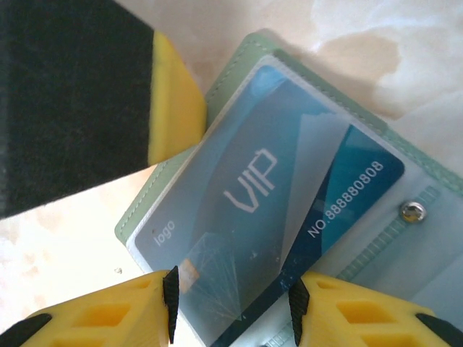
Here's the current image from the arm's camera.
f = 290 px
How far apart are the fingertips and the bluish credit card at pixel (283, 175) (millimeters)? Approx. 39 millimetres
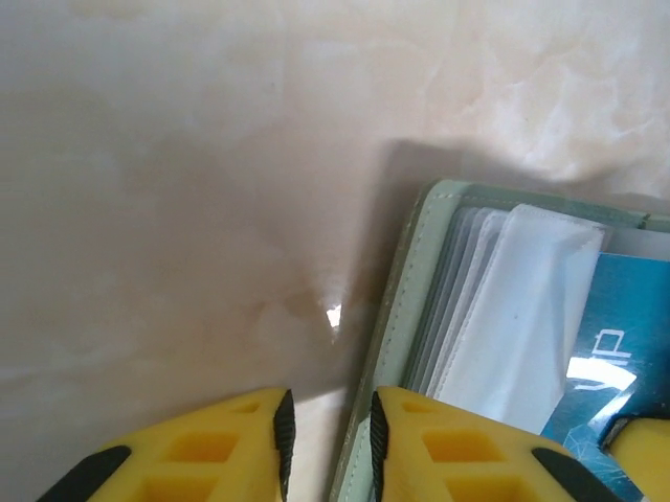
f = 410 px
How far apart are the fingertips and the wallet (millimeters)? Approx. 46 millimetres
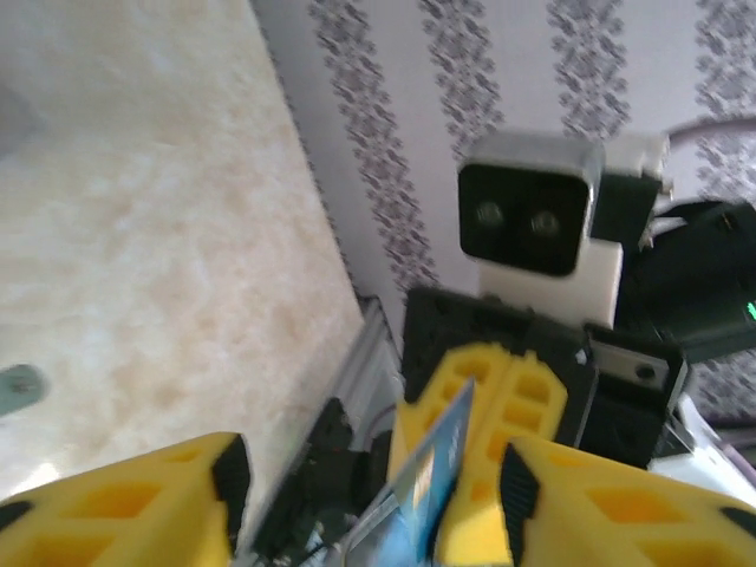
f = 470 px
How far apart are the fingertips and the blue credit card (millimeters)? Approx. 18 millimetres
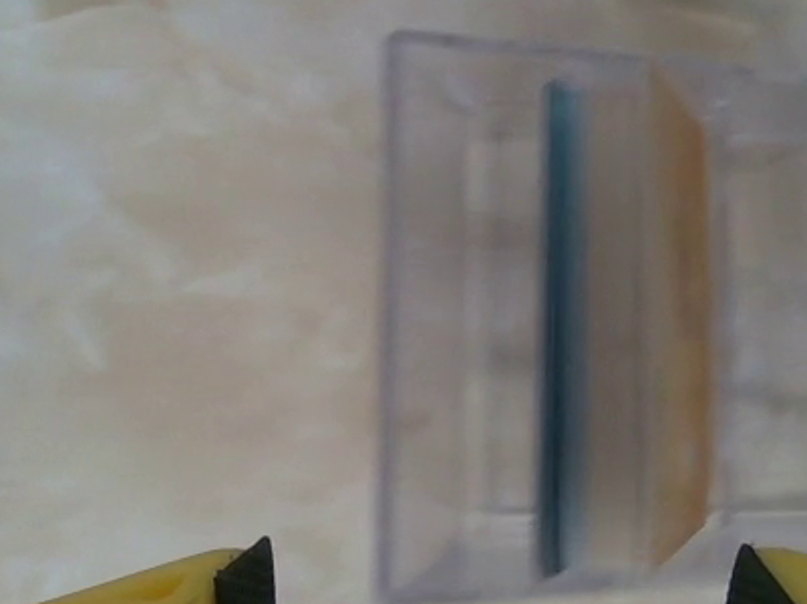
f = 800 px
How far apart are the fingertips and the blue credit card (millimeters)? Approx. 112 millimetres
